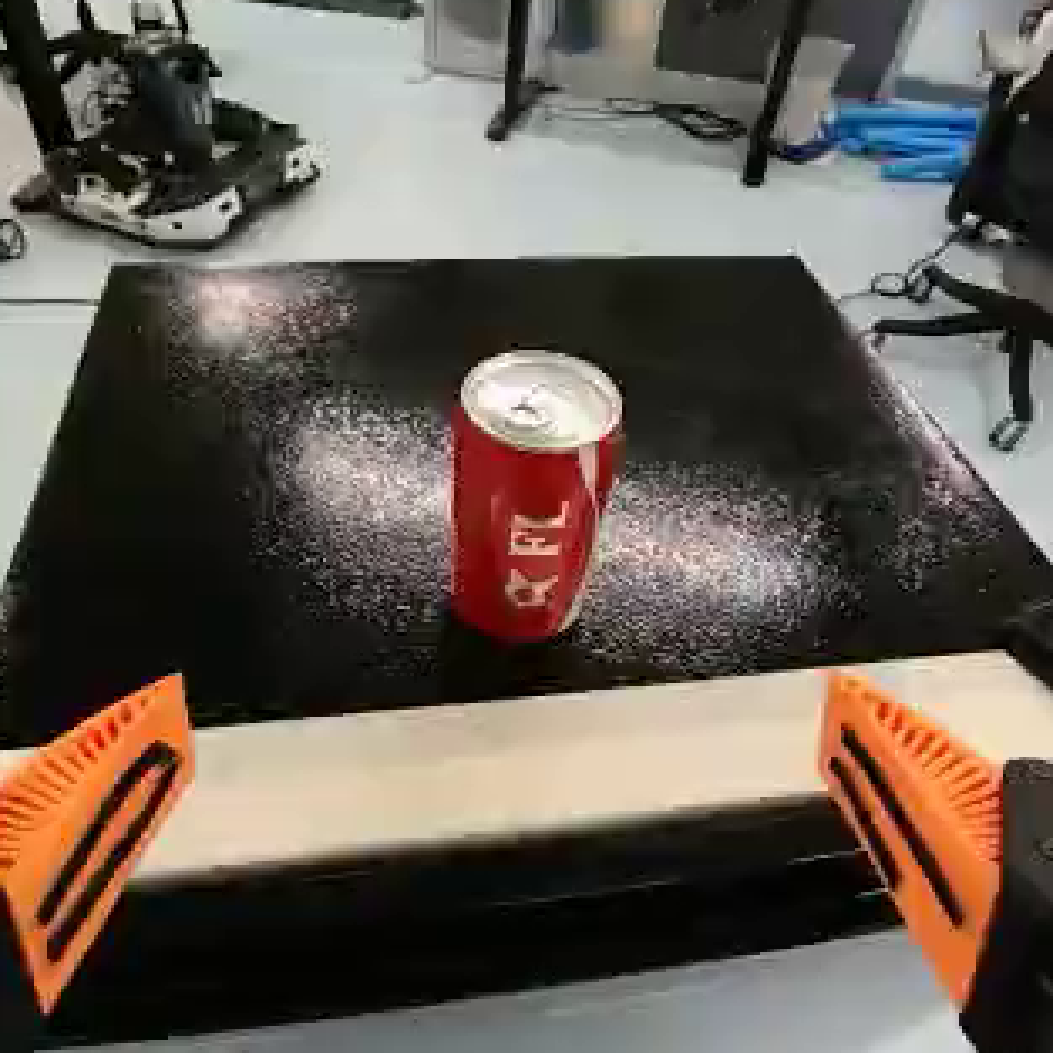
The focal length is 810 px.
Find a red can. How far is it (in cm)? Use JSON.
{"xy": [529, 519], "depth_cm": 28.7}
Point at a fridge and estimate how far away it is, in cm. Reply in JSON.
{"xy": [735, 402], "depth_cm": 45.7}
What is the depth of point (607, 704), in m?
0.312
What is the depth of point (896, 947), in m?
0.307
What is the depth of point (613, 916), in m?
0.278
